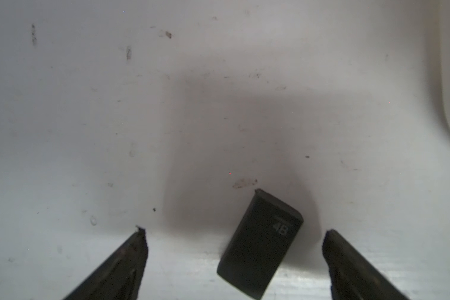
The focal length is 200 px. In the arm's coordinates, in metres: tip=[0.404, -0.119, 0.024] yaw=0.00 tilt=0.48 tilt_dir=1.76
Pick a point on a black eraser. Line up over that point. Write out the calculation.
Black eraser: pixel (259, 245)
Going straight down, the gripper lands at: (232, 235)
Gap right in the picture ≈ 0.013 m
Gap up in the picture ≈ -0.004 m
Picture right, in the arm's axes = (cos(yaw), sin(yaw)) = (cos(0.00), sin(0.00)) = (1.000, 0.000)
Picture up, in the arm's axes = (-sin(yaw), cos(yaw)) = (0.000, 1.000)
Move = gap right × picture right + gap up × picture up = 0.013 × (1.000, 0.000) + (-0.004) × (0.000, 1.000) = (0.013, -0.004) m
Goal = tip + move = (0.404, -0.119) + (0.013, -0.004) = (0.417, -0.123) m
Distance to move = √(0.013² + (-0.004)²) = 0.014 m
Already lined up (within 0.02 m)? 0.014 < 0.02, so yes
